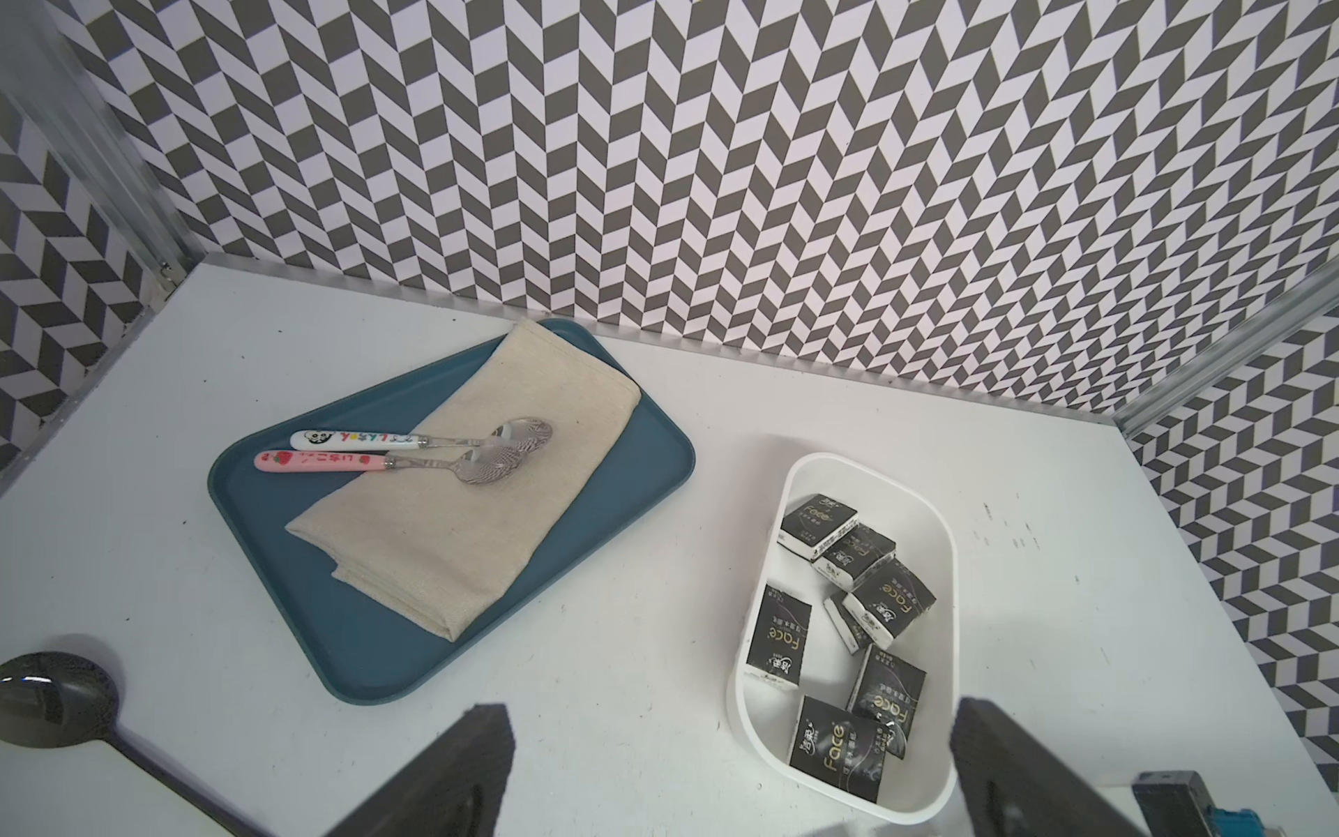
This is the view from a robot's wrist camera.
Q1. Depth to the beige cloth, please.
A. 5.2 cm
B. 37.1 cm
C. 10.0 cm
D. 19.3 cm
A1. B. 37.1 cm

Q2. For my lab report, what is the width of the beige cloth?
A. 14.9 cm
B. 7.8 cm
A2. A. 14.9 cm

Q3. Judging from the image, how far is the blue tray at pixel [637, 506] from the beige cloth at pixel [464, 521]?
A. 9.4 cm
B. 14.3 cm
A3. B. 14.3 cm

